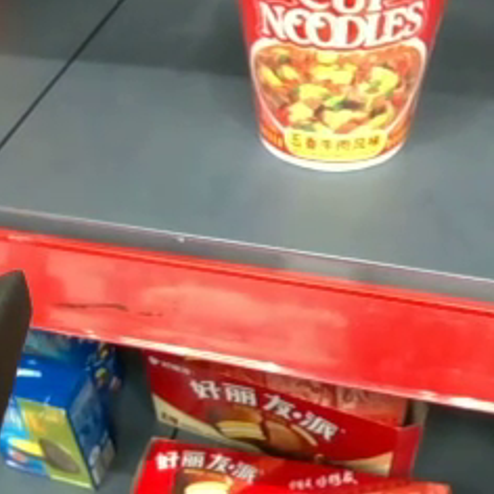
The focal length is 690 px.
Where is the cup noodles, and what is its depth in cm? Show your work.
Pixel: (340, 47)
Edges: (248, 56), (430, 56)
Span in pixels = 430 - 248 = 182 px
Actual span ≈ 7.2 cm
Depth = focal length * actual span / span in pixels = 690 * 7.2 / 182 = 27.3 cm
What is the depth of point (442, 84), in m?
0.346
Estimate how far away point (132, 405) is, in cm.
70.5
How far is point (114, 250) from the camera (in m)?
0.280
